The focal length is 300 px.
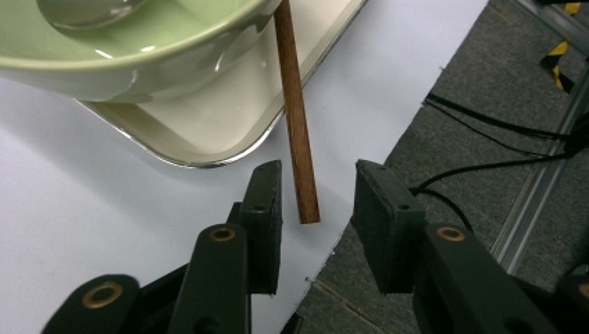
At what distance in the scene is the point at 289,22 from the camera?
12.0 centimetres

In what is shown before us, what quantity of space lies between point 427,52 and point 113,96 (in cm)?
14.5

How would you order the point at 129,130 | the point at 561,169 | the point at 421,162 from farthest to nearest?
the point at 561,169, the point at 421,162, the point at 129,130

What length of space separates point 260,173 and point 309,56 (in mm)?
71

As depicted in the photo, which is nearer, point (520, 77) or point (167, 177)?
point (167, 177)

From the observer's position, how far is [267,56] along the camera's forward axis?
0.14 metres

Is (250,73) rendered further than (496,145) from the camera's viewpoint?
No

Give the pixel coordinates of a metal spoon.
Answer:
(84,11)

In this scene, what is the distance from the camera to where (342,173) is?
0.14 meters

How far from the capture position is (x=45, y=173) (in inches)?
4.64

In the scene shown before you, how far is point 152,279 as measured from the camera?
0.12 metres

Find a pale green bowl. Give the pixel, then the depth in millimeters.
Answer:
[138, 63], 64 millimeters

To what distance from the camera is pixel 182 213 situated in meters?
0.12

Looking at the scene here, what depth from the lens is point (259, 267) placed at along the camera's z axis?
7.4cm

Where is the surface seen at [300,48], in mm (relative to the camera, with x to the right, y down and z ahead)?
(3, -56, 142)

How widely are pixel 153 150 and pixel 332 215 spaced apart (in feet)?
0.25

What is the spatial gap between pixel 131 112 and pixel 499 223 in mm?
973

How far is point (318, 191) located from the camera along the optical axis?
13.4 centimetres

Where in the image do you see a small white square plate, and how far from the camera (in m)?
(229, 118), 0.132 m

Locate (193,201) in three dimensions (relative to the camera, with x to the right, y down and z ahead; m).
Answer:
(-0.041, 0.014, 0.125)
